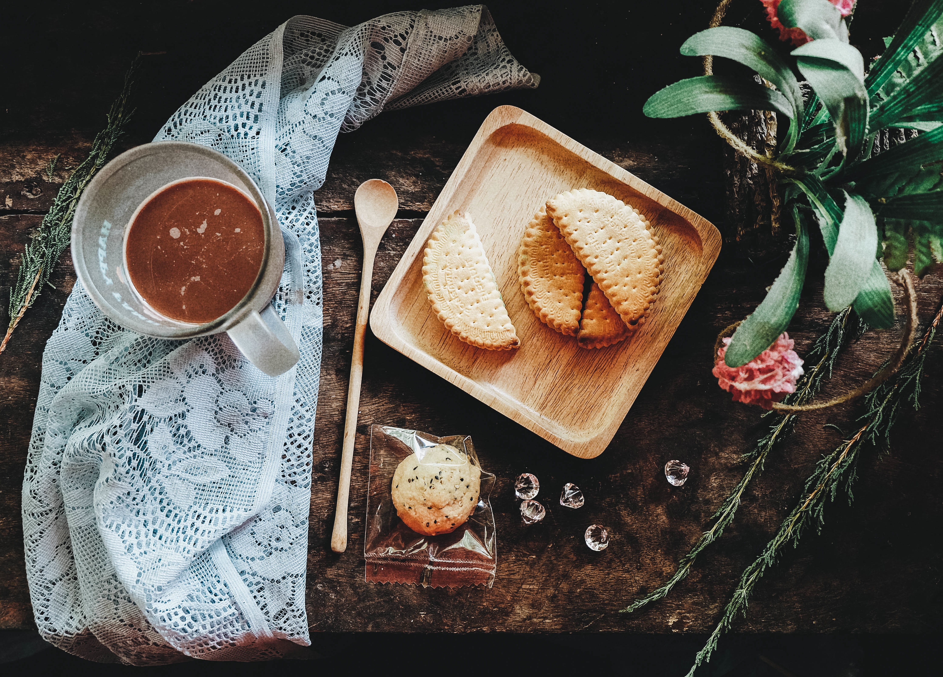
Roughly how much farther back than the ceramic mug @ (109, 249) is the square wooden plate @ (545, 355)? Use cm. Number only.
6.6
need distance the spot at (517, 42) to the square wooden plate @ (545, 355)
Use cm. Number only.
17.2
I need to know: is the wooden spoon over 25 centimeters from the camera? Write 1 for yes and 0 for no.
1
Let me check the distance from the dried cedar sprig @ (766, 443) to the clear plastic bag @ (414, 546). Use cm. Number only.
19.8
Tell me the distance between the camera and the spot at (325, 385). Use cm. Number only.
42.1
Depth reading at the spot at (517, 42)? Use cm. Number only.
42.3
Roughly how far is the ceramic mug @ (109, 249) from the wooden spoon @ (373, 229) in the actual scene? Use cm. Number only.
13.1
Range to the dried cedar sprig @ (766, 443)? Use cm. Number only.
41.6
